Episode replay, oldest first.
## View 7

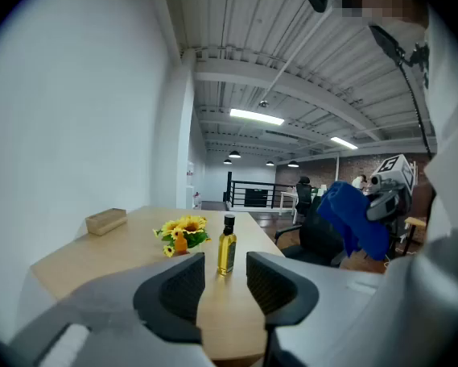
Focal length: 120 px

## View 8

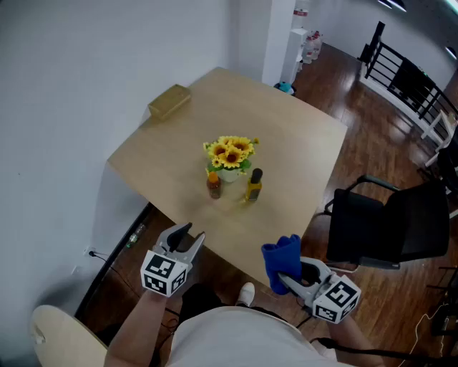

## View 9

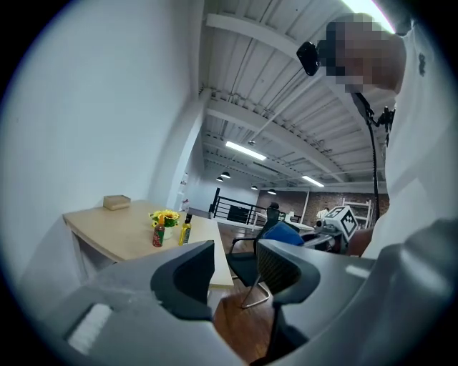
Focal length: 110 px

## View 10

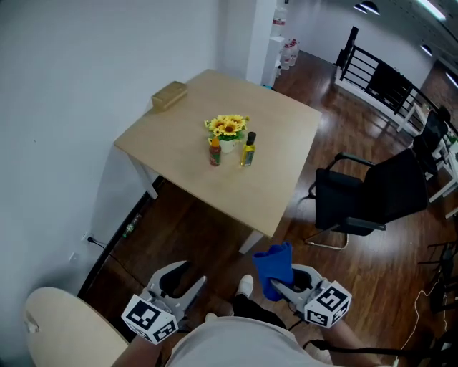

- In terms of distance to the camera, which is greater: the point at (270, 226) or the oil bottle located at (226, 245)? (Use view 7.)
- the point at (270, 226)
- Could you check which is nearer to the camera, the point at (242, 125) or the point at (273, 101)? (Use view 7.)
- the point at (273, 101)
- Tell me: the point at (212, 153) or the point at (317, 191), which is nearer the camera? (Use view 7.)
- the point at (317, 191)
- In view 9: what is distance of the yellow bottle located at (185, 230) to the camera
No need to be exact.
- 0.6 meters
